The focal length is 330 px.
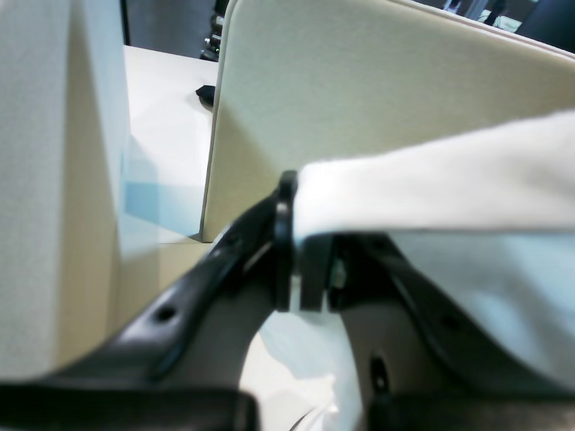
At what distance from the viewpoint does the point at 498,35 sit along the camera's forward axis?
372 mm

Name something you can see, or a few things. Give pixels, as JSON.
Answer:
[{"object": "t-shirt", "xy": [462, 179]}]

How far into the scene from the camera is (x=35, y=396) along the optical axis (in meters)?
0.042

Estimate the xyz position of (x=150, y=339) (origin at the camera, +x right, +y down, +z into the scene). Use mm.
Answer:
(-24, 22, 59)

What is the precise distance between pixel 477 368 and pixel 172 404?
4.8 centimetres

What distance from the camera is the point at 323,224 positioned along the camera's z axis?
9.2cm

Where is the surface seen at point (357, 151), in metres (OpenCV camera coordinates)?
(0.109, -0.099, 0.495)

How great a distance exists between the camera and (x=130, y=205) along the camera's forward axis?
0.655m

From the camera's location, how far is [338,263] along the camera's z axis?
0.324 ft

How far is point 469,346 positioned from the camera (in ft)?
0.187

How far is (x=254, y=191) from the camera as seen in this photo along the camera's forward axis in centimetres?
55.0

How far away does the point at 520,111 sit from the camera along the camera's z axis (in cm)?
44.0
